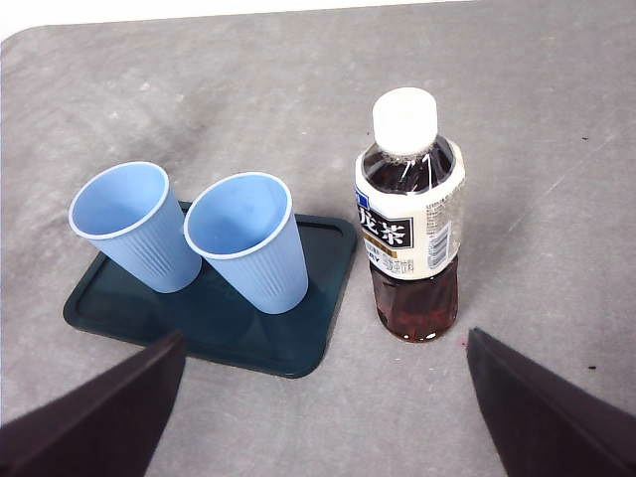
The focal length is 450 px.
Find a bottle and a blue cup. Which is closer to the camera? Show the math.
Bottle: pixel (409, 173), depth ~ 22.7 cm
Blue cup: pixel (126, 213), depth ~ 40.1 cm
Depths: 22.7 < 40.1
Answer: bottle
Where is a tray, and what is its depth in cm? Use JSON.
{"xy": [224, 330], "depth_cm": 39.4}
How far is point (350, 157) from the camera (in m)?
0.499
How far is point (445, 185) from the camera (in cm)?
23.0
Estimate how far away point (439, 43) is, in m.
0.596
